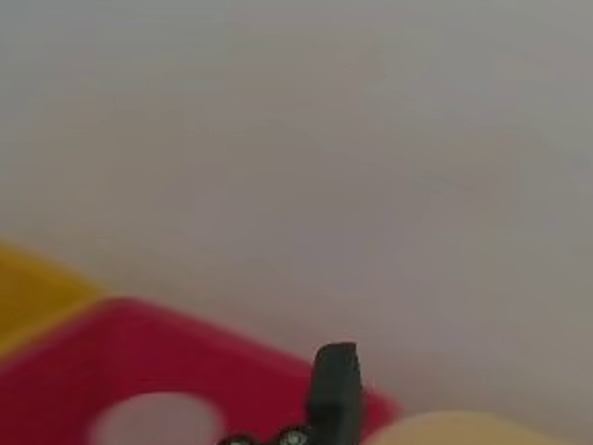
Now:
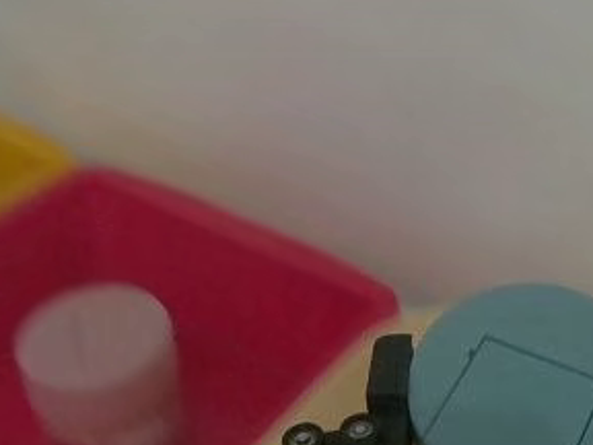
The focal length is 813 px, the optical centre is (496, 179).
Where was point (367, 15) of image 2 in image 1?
[208, 119]
